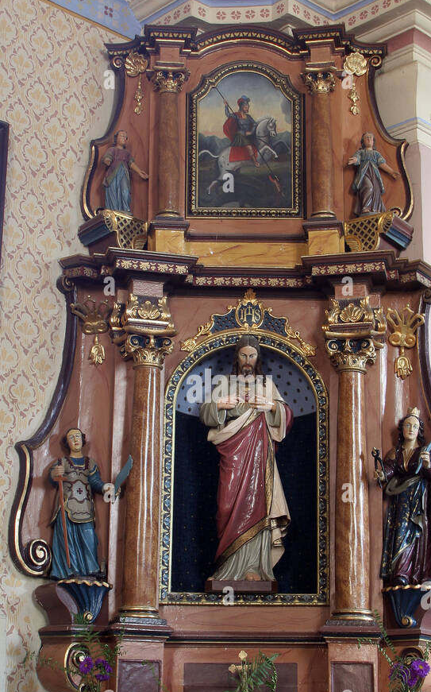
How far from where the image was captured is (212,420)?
8070 millimetres

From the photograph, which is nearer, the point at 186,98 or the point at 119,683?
the point at 119,683

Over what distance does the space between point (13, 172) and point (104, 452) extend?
2184 mm

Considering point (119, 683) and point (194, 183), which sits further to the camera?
point (194, 183)

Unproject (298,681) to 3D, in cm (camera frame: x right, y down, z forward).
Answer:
(56, 225, 768)

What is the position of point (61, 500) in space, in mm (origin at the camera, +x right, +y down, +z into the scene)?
(-1042, 1041, 7815)

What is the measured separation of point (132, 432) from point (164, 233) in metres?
1.47

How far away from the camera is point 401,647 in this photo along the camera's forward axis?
25.2 feet

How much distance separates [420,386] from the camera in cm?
844

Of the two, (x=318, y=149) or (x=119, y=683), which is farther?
(x=318, y=149)

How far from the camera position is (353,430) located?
798 cm

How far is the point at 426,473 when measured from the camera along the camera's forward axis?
26.1ft

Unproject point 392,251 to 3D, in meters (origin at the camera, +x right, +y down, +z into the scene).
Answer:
(1.24, -0.66, 8.18)

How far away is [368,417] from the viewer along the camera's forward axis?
26.8ft

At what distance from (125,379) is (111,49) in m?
2.72

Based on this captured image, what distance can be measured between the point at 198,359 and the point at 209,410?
44 centimetres

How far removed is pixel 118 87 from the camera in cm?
923

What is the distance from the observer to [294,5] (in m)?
9.46

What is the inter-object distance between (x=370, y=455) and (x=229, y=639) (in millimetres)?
1608

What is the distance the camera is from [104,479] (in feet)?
26.4

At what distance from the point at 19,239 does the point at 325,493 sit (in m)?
2.87
